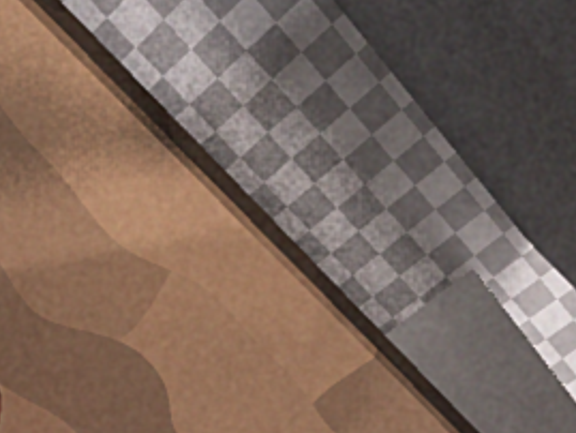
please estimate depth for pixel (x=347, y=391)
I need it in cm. 25.2 cm
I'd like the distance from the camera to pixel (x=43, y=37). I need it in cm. 19.8 cm
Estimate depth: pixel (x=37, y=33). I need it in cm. 19.7 cm
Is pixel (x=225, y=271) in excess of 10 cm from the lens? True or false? true
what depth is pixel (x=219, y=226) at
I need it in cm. 22.4 cm
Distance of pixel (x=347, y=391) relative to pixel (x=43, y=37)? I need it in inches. 5.4 in
